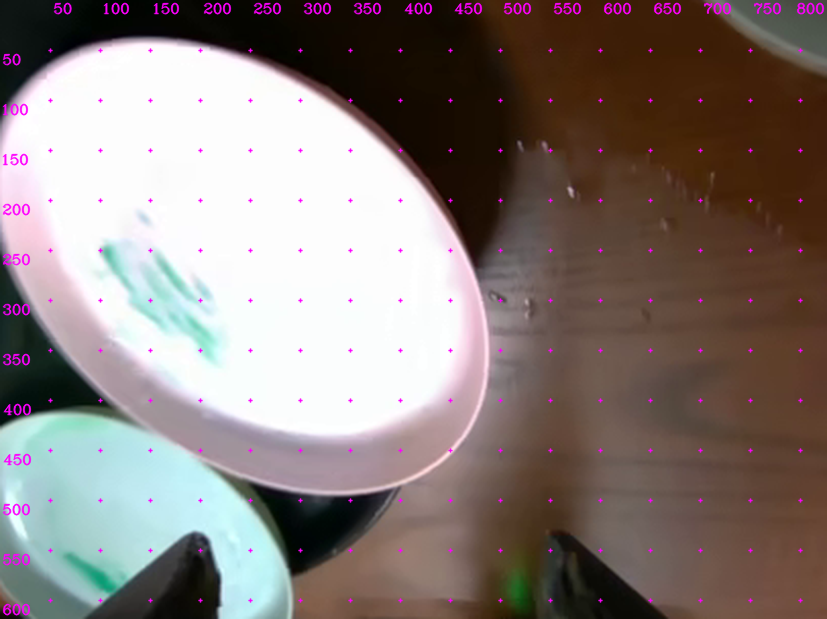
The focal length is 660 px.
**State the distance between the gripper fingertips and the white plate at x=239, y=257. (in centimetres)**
about 17.5 centimeters

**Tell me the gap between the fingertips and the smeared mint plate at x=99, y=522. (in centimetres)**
about 30.9 centimeters

